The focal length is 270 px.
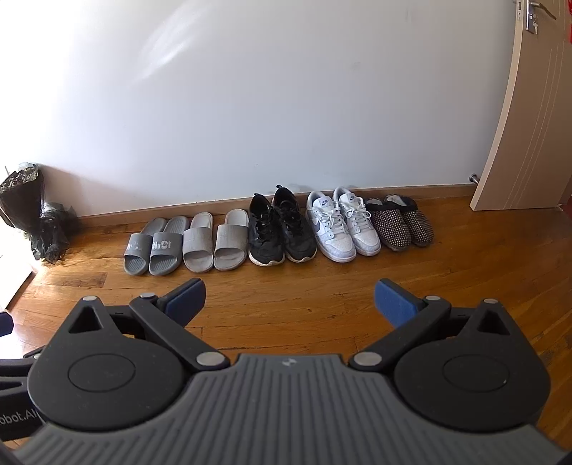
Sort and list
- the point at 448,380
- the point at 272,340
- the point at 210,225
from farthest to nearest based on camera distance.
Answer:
the point at 210,225, the point at 272,340, the point at 448,380

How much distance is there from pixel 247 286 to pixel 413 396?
0.73 metres

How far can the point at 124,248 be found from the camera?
86.7cm

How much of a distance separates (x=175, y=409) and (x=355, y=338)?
0.63m

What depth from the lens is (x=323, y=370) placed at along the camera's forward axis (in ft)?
0.20

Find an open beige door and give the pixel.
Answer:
(529, 107)

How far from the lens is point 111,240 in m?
0.89

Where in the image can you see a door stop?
(474,178)

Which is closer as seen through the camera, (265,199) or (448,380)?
(448,380)

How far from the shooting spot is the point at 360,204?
838mm

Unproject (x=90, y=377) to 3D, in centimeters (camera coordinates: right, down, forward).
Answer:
(-5.1, 3.5, 4.6)

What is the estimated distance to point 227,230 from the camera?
0.80 meters

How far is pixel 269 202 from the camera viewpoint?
2.802ft

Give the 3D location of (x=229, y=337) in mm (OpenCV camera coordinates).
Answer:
(-156, 245, 627)

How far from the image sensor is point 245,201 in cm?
85.9

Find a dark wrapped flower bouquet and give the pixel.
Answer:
(32, 215)

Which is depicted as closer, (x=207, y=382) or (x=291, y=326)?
(x=207, y=382)

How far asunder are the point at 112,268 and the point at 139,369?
0.98 meters

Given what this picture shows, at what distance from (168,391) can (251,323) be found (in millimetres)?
639

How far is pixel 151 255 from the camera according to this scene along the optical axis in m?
0.75
